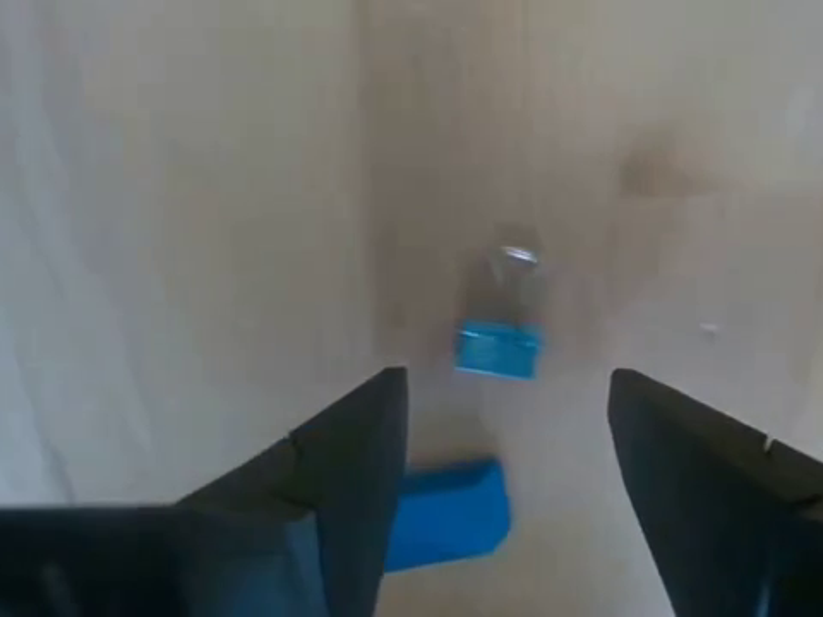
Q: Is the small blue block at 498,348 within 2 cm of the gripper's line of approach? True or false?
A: True.
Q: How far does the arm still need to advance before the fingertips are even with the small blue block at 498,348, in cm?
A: 0.7 cm.
